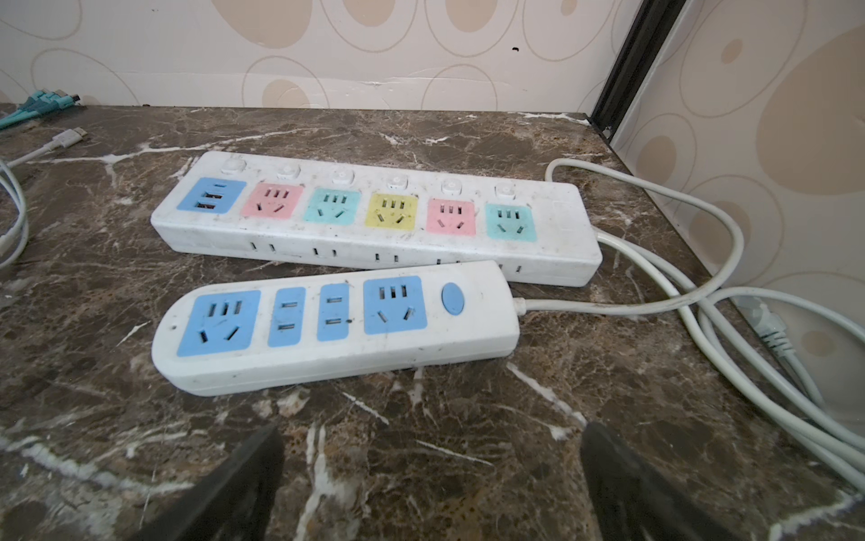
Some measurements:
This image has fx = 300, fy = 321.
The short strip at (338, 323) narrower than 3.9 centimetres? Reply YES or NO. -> NO
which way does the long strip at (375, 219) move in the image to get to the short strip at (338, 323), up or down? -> down
